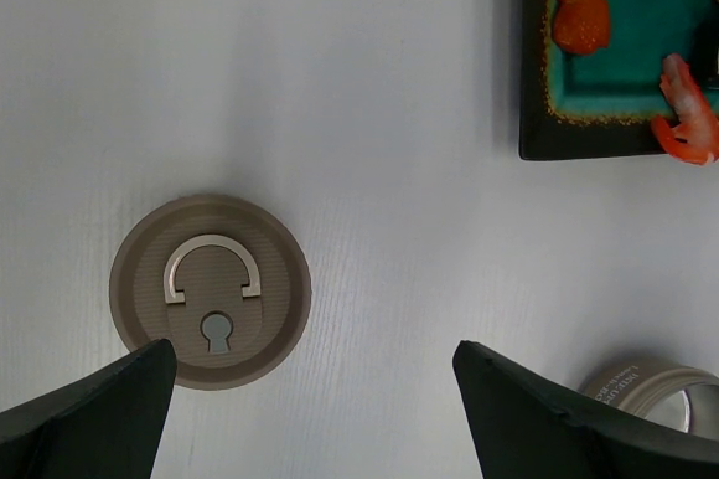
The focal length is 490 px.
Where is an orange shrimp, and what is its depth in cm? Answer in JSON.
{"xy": [692, 140], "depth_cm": 30.5}
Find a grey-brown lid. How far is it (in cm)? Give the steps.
Position in the image: (211, 277)
Edge pixels: (132, 232), (292, 348)
Size in the image = √((292 - 132)² + (348 - 232)²) = 198 px
True size ≈ 11.5 cm
Distance from the camera = focal length · true size / size in the image = 490 · 11.5 / 198 = 28.5 cm
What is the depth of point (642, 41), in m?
0.313
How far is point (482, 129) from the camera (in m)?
0.312
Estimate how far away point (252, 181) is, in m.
0.289
